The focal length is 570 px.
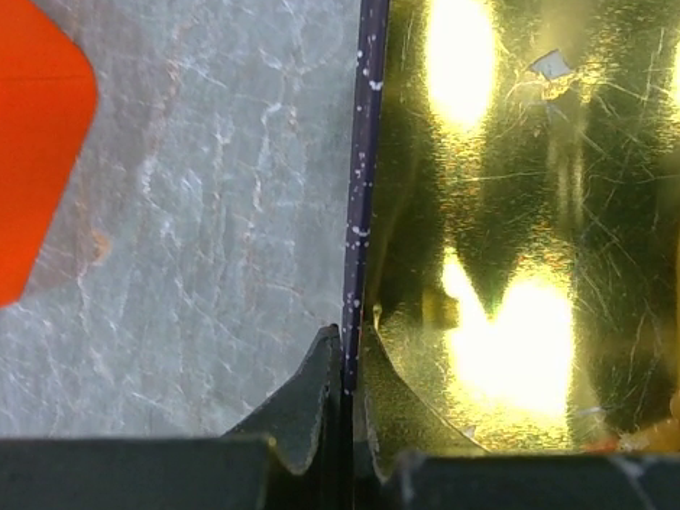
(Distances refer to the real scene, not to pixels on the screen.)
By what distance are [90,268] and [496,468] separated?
0.319 metres

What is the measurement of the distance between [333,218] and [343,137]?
34 mm

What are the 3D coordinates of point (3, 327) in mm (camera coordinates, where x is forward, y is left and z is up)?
(374, 220, -47)

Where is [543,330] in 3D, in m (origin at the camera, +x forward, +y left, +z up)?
(0.189, -0.069, -0.025)

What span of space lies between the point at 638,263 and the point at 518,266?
0.037 meters

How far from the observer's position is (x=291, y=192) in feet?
0.793

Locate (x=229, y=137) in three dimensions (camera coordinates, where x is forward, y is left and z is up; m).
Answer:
(0.249, 0.048, 0.051)

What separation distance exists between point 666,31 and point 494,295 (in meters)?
0.092

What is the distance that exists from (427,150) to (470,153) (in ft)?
0.044

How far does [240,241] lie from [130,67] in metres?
0.094

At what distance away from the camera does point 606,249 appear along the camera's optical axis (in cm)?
17.6

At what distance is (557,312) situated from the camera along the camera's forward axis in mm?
186

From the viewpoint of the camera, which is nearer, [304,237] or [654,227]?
[654,227]

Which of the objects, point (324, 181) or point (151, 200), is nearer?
point (324, 181)

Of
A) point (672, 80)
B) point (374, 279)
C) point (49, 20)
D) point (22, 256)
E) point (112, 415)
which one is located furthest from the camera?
point (112, 415)

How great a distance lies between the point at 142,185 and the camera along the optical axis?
28.0 centimetres

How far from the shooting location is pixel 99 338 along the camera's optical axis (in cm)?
33.1

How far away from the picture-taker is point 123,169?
11.13 inches

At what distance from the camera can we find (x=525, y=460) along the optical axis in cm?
3.3

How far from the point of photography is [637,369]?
185mm

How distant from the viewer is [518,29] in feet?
0.536

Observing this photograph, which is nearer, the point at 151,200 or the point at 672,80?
the point at 672,80

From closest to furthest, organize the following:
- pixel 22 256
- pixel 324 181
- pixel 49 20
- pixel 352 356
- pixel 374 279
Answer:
pixel 352 356 < pixel 374 279 < pixel 324 181 < pixel 49 20 < pixel 22 256
